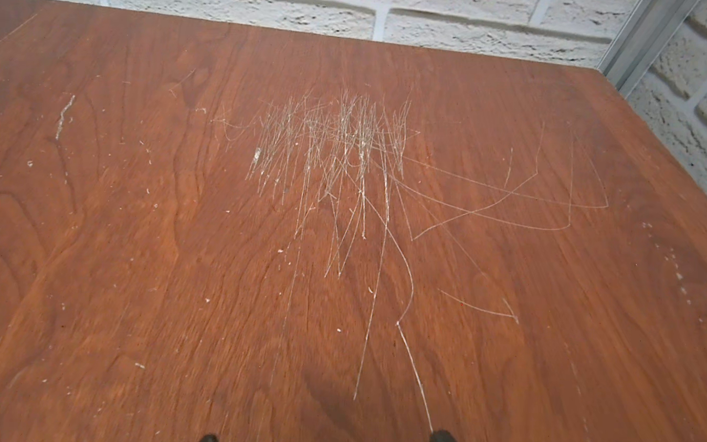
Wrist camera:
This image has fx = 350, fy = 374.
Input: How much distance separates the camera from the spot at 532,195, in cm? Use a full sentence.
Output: The spot at 532,195 sits 27.1 cm from the camera.
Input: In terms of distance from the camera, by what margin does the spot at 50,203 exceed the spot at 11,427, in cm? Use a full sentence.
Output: The depth of the spot at 50,203 exceeds that of the spot at 11,427 by 7.3 cm.
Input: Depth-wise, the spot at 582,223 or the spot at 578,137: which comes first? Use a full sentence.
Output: When the spot at 582,223 and the spot at 578,137 are compared by distance to the camera, the closer is the spot at 582,223.
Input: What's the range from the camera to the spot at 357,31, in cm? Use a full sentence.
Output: The depth at the spot at 357,31 is 43.4 cm.
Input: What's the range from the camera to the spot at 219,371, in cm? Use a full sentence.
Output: The camera sees the spot at 219,371 at a depth of 15.2 cm.
